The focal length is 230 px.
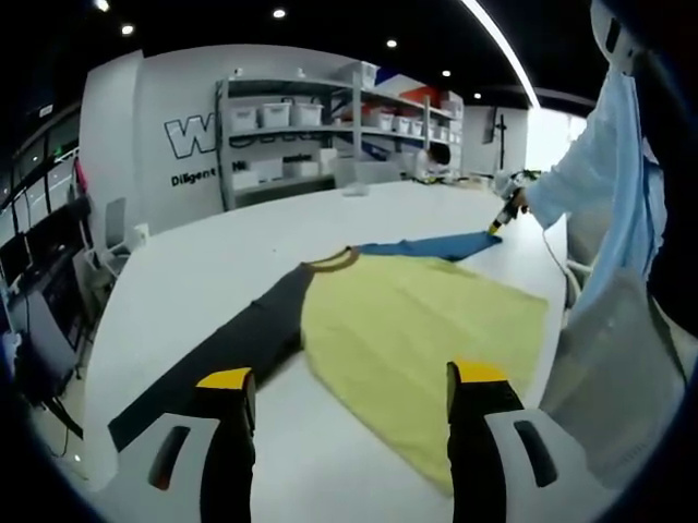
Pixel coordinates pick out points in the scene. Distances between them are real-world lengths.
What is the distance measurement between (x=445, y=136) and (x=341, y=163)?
9.219 ft

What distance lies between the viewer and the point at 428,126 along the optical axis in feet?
10.263

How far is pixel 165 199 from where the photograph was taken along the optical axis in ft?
5.918

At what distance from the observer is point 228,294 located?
0.371 metres

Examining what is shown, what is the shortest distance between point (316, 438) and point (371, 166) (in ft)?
5.250

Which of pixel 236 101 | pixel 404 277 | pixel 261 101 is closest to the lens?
pixel 404 277

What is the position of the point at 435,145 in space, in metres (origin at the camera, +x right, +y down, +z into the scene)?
(0.891, -1.247, 2.165)

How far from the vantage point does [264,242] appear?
23.03 inches

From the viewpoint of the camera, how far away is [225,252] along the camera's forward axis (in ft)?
1.757

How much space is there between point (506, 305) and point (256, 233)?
2.163 feet

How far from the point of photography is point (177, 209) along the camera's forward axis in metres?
1.942

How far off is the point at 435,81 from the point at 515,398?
553.2 cm

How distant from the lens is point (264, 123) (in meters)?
1.771

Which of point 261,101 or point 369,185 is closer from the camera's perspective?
point 369,185

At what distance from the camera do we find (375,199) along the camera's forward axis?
39.96 inches

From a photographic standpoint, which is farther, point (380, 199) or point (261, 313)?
point (380, 199)

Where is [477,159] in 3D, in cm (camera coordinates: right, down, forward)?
(283.6, -231.7, 438.2)
